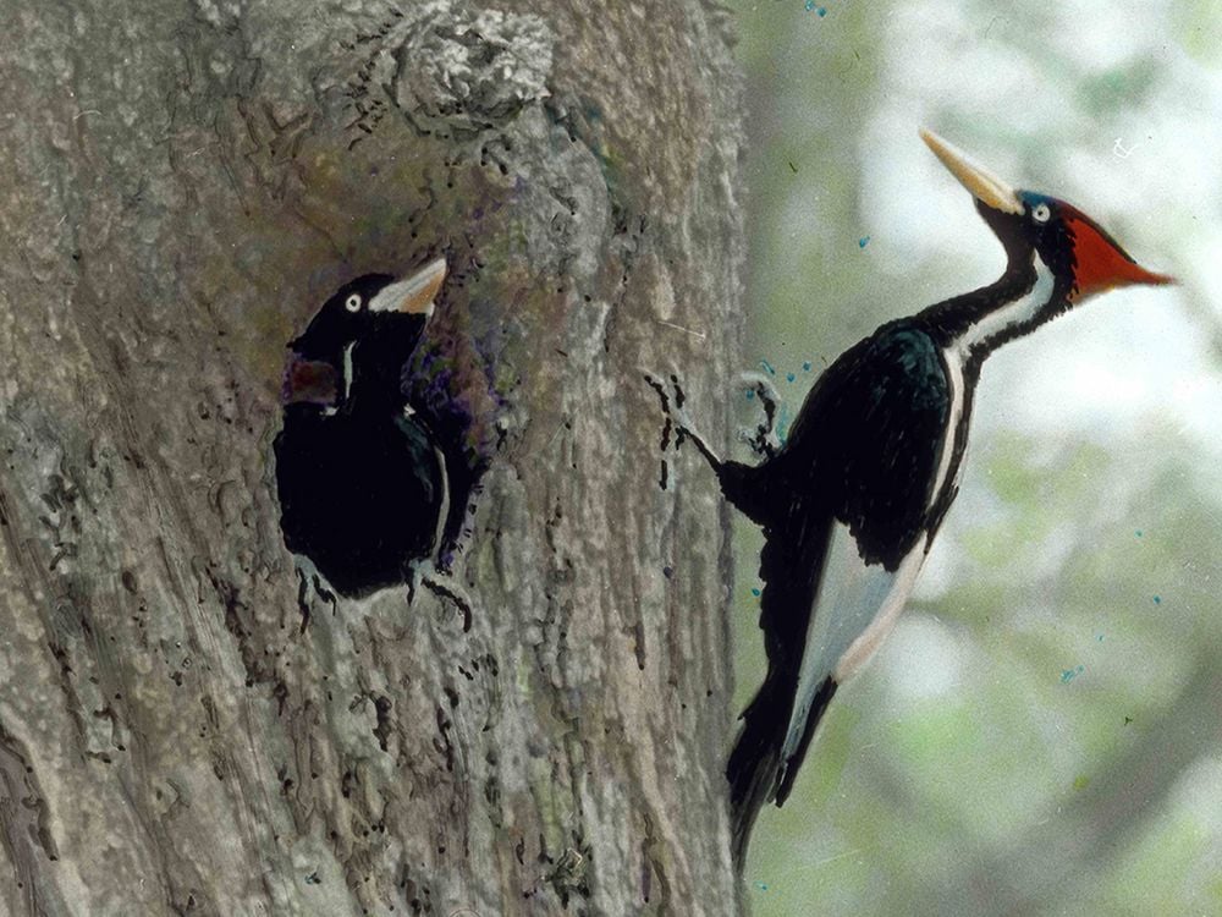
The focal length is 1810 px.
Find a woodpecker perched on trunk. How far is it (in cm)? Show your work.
Pixel: (887, 473)
Edge pixels: (735, 852), (1040, 198)
Span in the image = √((1040 − 735)² + (852 − 198)²) = 722 px
Physical span ≈ 46.0 cm
Depth = focal length × physical span / span in the image = 1810 × 46.0 / 722 = 115.3 cm
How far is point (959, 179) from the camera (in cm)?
115.4
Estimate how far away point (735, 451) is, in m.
1.149
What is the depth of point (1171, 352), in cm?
116.1
